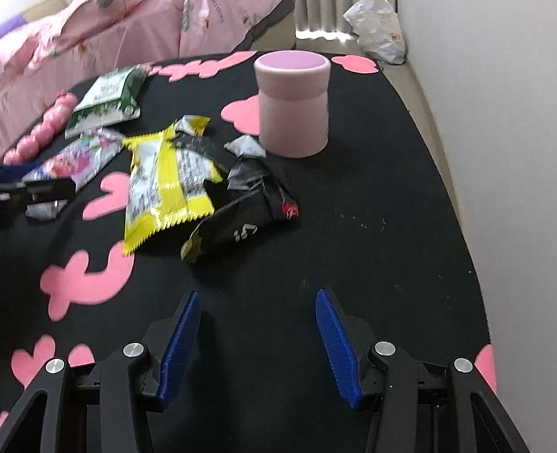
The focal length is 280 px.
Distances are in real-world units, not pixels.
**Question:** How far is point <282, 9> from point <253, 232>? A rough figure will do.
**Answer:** about 145 cm

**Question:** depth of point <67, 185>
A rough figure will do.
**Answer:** about 16 cm

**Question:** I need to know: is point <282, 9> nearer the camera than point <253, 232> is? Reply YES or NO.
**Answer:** NO

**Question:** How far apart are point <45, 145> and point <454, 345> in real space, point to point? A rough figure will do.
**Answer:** about 42 cm

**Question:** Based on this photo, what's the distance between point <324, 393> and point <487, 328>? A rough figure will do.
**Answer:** about 9 cm

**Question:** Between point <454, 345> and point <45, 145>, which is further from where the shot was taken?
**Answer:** point <45, 145>

